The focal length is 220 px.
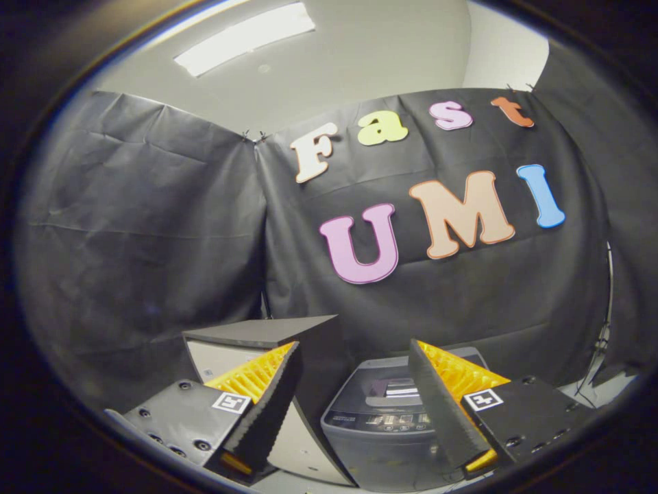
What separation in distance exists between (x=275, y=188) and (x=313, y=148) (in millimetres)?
305

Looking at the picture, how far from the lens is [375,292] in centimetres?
80.2

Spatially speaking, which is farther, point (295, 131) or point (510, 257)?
point (295, 131)

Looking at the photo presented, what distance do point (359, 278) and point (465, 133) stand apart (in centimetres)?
88.0

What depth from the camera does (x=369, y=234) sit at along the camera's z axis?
853 millimetres

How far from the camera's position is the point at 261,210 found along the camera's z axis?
111.8 cm

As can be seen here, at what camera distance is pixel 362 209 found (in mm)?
886

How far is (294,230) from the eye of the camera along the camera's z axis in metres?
1.01

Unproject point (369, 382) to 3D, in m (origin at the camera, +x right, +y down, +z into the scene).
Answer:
(0.101, 0.436, 0.515)

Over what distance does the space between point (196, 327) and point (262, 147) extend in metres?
1.17

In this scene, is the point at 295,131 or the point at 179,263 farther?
the point at 295,131

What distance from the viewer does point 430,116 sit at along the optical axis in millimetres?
825

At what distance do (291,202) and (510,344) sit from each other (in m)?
1.16

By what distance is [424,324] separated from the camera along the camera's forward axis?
2.294ft

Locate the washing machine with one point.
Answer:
(376, 418)

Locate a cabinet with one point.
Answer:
[259, 339]

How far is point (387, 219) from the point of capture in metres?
0.83

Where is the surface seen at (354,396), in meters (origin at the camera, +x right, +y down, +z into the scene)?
(0.048, 0.435, 0.451)

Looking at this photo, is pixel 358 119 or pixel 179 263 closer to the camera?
pixel 179 263
